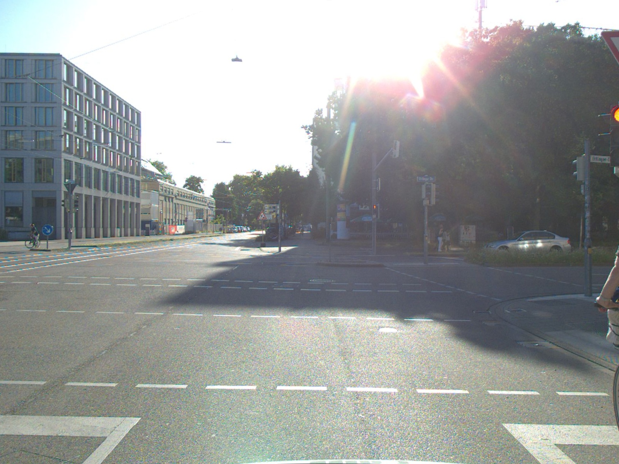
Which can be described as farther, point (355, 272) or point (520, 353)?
point (355, 272)

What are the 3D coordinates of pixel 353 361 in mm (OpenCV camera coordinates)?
(537, 1492, 7554)

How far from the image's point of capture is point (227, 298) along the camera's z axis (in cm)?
1387

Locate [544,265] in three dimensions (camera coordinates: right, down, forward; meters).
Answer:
(9.06, 1.24, 23.83)

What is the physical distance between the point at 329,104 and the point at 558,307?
4073 cm

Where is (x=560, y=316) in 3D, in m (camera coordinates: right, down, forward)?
(4.54, 1.46, 11.20)

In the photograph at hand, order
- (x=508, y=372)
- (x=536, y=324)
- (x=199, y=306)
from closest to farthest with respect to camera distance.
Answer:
(x=508, y=372) → (x=536, y=324) → (x=199, y=306)

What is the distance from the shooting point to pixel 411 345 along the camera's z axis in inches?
340

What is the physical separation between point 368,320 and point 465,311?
2501mm

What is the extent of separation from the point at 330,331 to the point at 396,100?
37.1m

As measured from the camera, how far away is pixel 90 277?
18.8 meters

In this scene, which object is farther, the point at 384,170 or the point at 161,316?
the point at 384,170

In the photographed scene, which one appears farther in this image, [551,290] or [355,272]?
[355,272]

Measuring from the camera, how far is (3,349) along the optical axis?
25.7 feet

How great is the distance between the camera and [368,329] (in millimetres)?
9991

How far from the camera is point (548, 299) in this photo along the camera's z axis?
1407 centimetres

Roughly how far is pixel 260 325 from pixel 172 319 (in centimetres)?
159

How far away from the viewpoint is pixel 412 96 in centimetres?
4443

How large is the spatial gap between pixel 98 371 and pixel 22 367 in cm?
81

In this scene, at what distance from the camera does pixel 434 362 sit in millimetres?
7583

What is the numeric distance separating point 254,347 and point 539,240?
1081 inches

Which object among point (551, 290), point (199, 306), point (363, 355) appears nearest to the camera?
point (363, 355)

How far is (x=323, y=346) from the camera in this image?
847 cm
